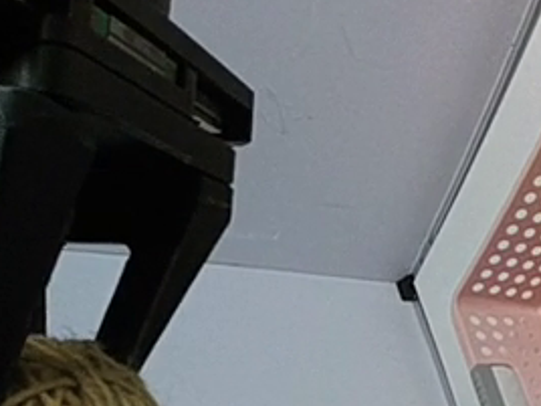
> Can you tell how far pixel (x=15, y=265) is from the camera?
9.7cm
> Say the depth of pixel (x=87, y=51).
10.3cm
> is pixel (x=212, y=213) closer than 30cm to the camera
yes
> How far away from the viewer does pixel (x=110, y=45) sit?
10.9cm
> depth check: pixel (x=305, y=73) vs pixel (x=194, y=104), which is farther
pixel (x=305, y=73)
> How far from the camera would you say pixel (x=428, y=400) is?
69.0cm
